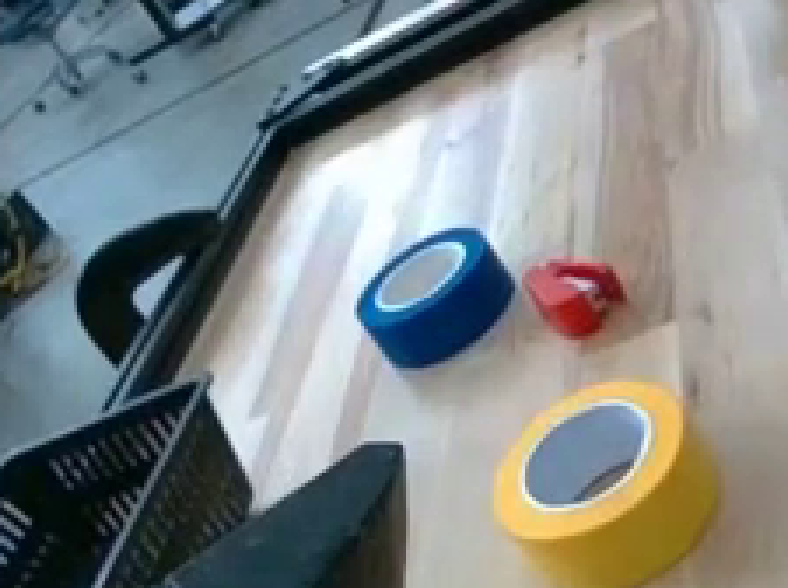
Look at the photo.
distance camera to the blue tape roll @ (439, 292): 18 inches.
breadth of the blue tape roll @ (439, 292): 2 inches.
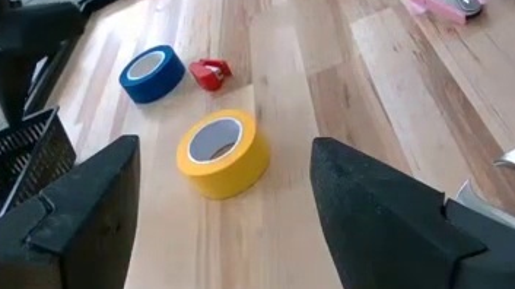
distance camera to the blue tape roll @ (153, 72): 18 inches.
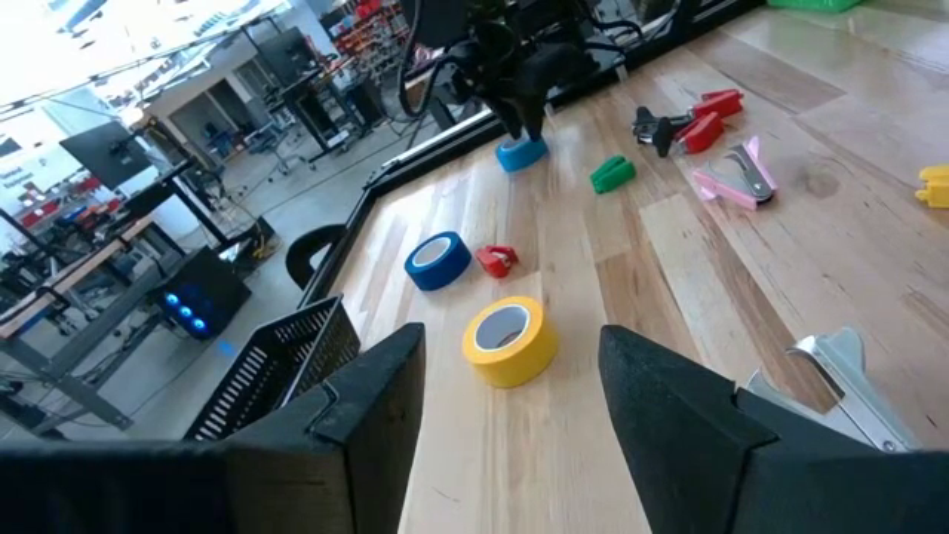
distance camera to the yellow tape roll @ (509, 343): 13 inches.
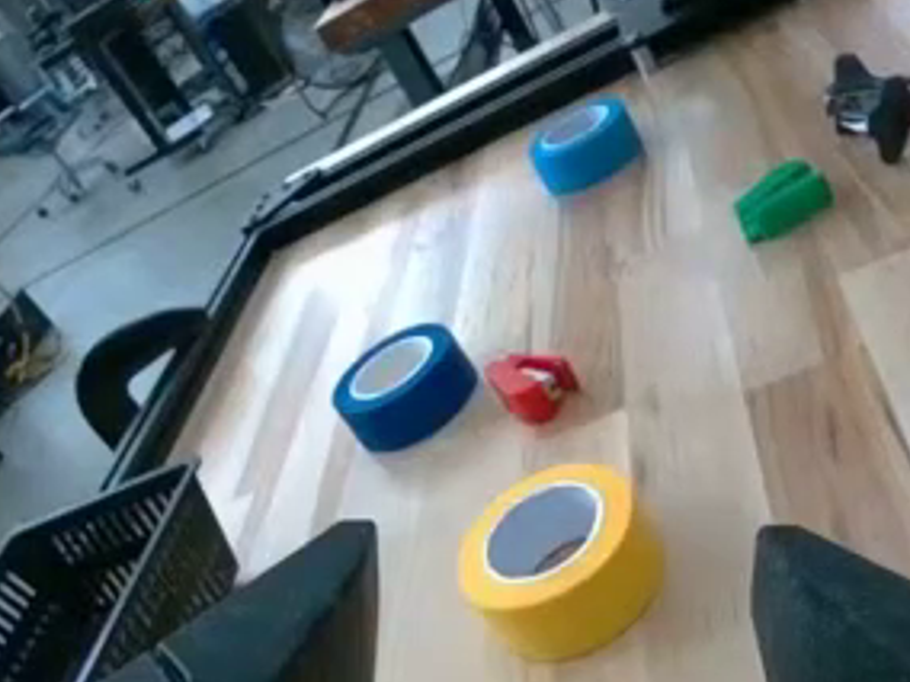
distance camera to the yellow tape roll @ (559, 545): 13 inches.
